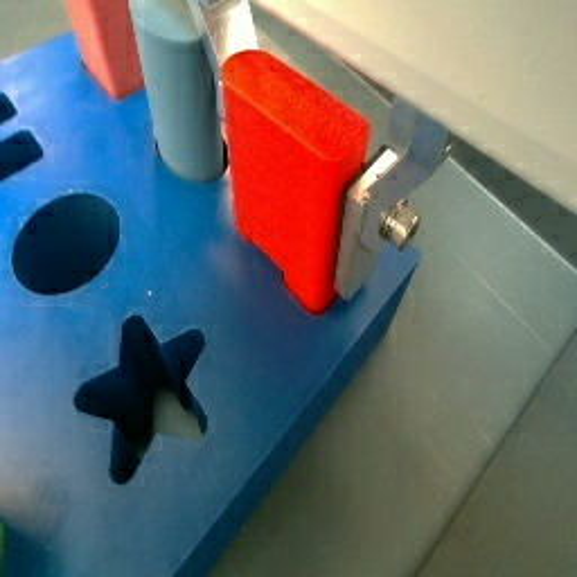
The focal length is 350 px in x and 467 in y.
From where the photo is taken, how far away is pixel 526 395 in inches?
7.18

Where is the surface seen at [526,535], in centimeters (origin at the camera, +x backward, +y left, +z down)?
(-13.3, -9.3, 7.0)

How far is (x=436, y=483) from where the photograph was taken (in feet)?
0.529

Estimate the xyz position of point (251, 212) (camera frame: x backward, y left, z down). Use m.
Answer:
(-0.141, 0.012, -0.023)

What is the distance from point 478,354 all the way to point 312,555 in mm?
120

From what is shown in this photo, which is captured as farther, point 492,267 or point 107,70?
point 492,267

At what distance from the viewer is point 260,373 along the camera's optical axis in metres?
0.128

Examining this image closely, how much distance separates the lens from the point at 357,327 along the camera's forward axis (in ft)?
0.463

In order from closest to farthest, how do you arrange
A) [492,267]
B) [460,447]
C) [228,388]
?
1. [228,388]
2. [460,447]
3. [492,267]

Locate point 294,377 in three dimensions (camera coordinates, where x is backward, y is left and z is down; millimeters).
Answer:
(-129, -5, 24)

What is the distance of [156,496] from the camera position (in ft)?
0.351

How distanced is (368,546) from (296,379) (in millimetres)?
69

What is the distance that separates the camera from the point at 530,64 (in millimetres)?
58

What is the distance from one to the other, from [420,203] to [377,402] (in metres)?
0.117

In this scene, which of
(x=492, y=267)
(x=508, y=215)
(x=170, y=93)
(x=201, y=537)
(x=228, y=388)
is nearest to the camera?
(x=201, y=537)

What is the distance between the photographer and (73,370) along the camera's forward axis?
0.124 m

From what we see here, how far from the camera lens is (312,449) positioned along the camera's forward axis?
0.165 m

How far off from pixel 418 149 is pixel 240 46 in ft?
0.232

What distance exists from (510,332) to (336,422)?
11.1cm

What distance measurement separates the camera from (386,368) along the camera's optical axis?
0.608ft

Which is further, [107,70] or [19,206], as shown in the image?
[107,70]

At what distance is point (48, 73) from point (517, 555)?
0.953 feet

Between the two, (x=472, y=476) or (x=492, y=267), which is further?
(x=492, y=267)
